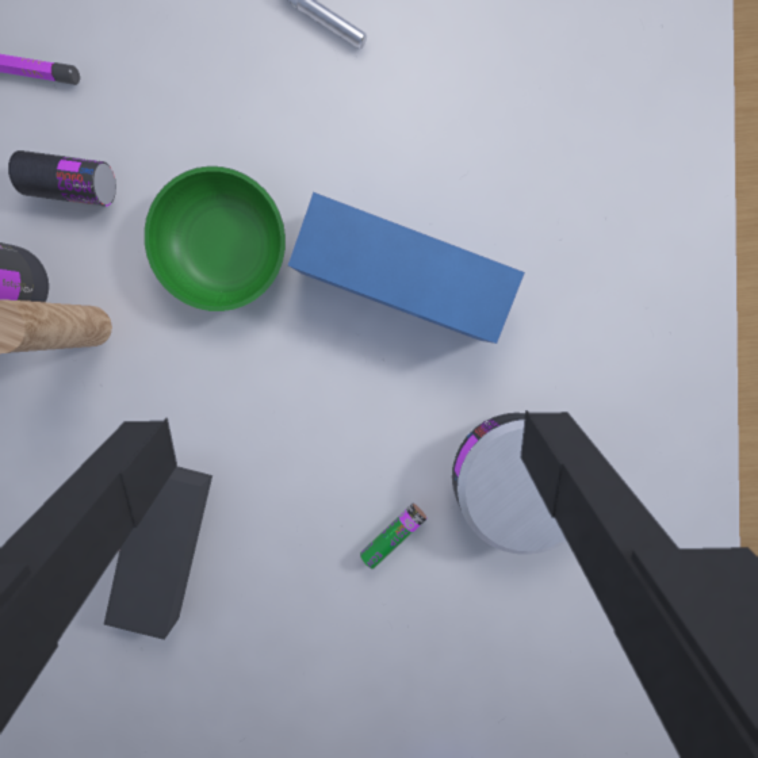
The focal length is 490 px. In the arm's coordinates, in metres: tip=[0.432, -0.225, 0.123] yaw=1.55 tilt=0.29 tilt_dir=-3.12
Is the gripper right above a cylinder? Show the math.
Cylinder: at (50, 326)
Spot straight below the gripper: (365, 378)
Offset right in the image ≈ -0.165 m
Offset up in the image ≈ 0.039 m
Image right, in the arm's axes = (cos(yaw), sin(yaw)) = (cos(1.55), sin(1.55)) = (0.021, 1.000)
Image up, in the arm's axes = (-sin(yaw), cos(yaw)) = (-1.000, 0.021)
Move = offset right * image right + offset up * image up = -0.165 * (0.021, 1.000) + 0.039 * (-1.000, 0.021) = (-0.042, -0.164) m
New position = tip + move = (0.432, -0.225) + (-0.042, -0.164) = (0.390, -0.389) m
Distance to move = sqrt((-0.042)^2 + (-0.164)^2) = 0.169 m
Lined up (within 0.02 m)? 0.169 >= 0.02, so no
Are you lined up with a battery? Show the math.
Battery: at (393, 536)
Spot straight below the gripper: (365, 378)
Offset right in the image ≈ 0.016 m
Offset up in the image ≈ -0.103 m
Image right, in the arm's axes = (cos(yaw), sin(yaw)) = (cos(1.55), sin(1.55)) = (0.021, 1.000)
Image up, in the arm's axes = (-sin(yaw), cos(yaw)) = (-1.000, 0.021)
Move = offset right * image right + offset up * image up = 0.016 * (0.021, 1.000) + (-0.103) * (-1.000, 0.021) = (0.103, 0.014) m
New position = tip + move = (0.432, -0.225) + (0.103, 0.014) = (0.535, -0.211) m
Distance to move = sqrt(0.103^2 + 0.014^2) = 0.104 m
Lined up (within 0.02 m)? 0.104 >= 0.02, so no
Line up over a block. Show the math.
Block: at (405, 270)
Spot straight below the gripper: (365, 378)
Offset right in the image ≈ 0.026 m
Offset up in the image ≈ 0.066 m
Image right, in the arm's axes = (cos(yaw), sin(yaw)) = (cos(1.55), sin(1.55)) = (0.021, 1.000)
Image up, in the arm's axes = (-sin(yaw), cos(yaw)) = (-1.000, 0.021)
Move = offset right * image right + offset up * image up = 0.026 * (0.021, 1.000) + 0.066 * (-1.000, 0.021) = (-0.065, 0.027) m
New position = tip + move = (0.432, -0.225) + (-0.065, 0.027) = (0.367, -0.198) m
Distance to move = sqrt((-0.065)^2 + 0.027^2) = 0.070 m
Lined up already (within 0.02 m)? 0.070 >= 0.02, so no
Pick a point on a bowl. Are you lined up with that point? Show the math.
Bowl: at (214, 238)
Spot straight below the gripper: (365, 378)
Offset right in the image ≈ -0.093 m
Offset up in the image ≈ 0.092 m
Image right, in the arm's axes = (cos(yaw), sin(yaw)) = (cos(1.55), sin(1.55)) = (0.021, 1.000)
Image up, in the arm's axes = (-sin(yaw), cos(yaw)) = (-1.000, 0.021)
Move = offset right * image right + offset up * image up = -0.093 * (0.021, 1.000) + 0.092 * (-1.000, 0.021) = (-0.094, -0.091) m
New position = tip + move = (0.432, -0.225) + (-0.094, -0.091) = (0.338, -0.316) m
Distance to move = sqrt((-0.094)^2 + (-0.091)^2) = 0.131 m
Lined up (within 0.02 m)? 0.131 >= 0.02, so no
